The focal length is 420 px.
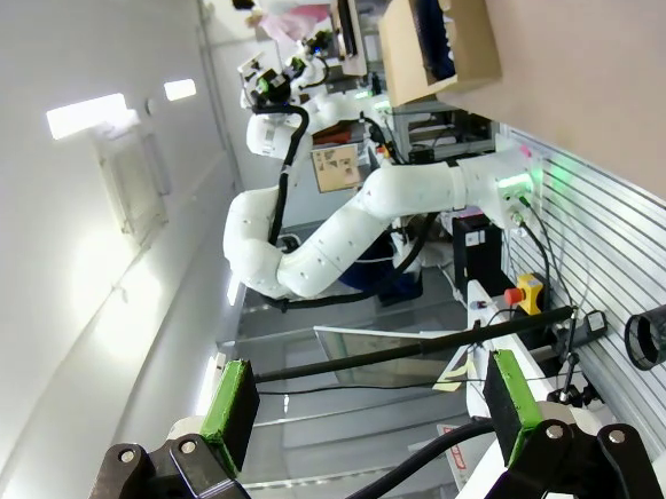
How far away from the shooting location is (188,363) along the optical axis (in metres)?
3.42

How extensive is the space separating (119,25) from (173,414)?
3267 millimetres

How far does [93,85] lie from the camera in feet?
8.18

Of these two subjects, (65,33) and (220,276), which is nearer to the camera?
(65,33)

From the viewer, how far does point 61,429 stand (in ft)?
5.43

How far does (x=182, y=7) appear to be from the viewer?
4694mm

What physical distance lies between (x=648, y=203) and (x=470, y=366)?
2.868 feet

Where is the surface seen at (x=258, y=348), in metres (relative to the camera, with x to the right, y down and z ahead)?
(-0.772, 1.019, 4.199)

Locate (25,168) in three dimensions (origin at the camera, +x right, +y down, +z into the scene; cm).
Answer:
(-161.5, -43.2, 175.5)

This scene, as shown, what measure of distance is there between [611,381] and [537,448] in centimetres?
77.3

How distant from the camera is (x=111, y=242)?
257.7cm

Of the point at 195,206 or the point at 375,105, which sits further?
the point at 195,206

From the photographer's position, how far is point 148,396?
2.63 meters

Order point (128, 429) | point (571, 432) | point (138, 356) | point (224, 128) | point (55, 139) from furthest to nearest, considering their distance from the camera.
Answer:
point (224, 128)
point (138, 356)
point (128, 429)
point (55, 139)
point (571, 432)

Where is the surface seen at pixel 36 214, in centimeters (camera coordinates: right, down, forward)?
(-156.8, -19.2, 181.8)

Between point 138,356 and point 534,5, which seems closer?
point 534,5

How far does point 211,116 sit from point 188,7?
1.67 meters

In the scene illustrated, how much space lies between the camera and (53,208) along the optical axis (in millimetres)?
1975

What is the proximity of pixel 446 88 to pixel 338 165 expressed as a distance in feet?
8.62

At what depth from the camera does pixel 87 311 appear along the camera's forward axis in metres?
2.15

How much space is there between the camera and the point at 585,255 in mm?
719

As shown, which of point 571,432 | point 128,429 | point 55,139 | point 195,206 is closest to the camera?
point 571,432

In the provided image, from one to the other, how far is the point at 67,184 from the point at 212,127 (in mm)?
3590
